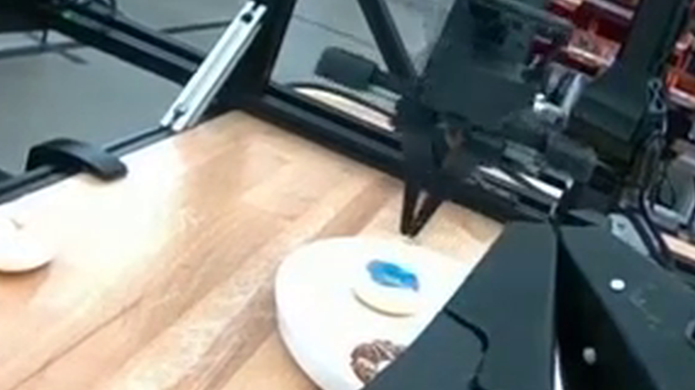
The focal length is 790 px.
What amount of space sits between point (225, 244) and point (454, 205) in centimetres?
26.8

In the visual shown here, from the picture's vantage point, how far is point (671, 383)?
5.9cm

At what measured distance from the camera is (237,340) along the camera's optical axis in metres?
0.45

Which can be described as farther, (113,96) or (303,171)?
(113,96)

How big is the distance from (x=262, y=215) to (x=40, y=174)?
14.9 cm

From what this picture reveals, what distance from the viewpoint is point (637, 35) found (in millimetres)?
667

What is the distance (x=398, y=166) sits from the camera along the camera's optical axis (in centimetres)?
75.9

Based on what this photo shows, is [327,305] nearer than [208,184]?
Yes

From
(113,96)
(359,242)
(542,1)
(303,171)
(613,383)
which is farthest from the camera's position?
(113,96)

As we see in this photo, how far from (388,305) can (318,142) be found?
11.64 inches

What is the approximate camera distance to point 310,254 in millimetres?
539

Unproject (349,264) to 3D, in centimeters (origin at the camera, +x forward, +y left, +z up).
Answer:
(54.3, -0.4, -4.5)

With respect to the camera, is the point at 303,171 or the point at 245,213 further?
the point at 303,171

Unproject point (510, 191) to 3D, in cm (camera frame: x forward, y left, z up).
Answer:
(77.2, -16.2, 0.4)

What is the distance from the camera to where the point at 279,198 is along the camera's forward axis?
2.090 feet

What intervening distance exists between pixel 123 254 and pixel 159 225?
4.9cm

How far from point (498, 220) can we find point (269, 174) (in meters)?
0.22

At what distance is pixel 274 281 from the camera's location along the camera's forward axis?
520 millimetres

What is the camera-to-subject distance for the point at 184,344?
1.432ft

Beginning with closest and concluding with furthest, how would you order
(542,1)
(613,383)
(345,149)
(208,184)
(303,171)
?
(613,383)
(542,1)
(208,184)
(303,171)
(345,149)

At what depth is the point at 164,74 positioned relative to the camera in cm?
81.6

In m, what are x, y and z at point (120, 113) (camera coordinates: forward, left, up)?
(2.822, 0.757, 0.287)

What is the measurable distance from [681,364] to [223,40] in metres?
0.70
